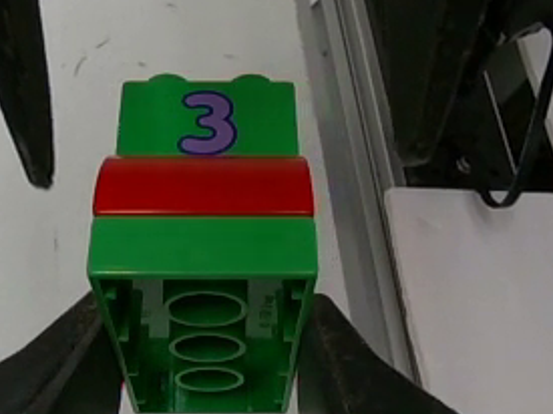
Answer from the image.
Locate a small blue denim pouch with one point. This photo doesn't show any small blue denim pouch.
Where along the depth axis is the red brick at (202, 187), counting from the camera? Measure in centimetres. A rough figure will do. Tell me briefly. I'd estimate 12 cm.
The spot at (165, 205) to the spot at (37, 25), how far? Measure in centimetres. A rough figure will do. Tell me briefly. 4 cm or so.
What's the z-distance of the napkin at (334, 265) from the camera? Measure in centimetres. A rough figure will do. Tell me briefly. I don't see the napkin anywhere in the frame.
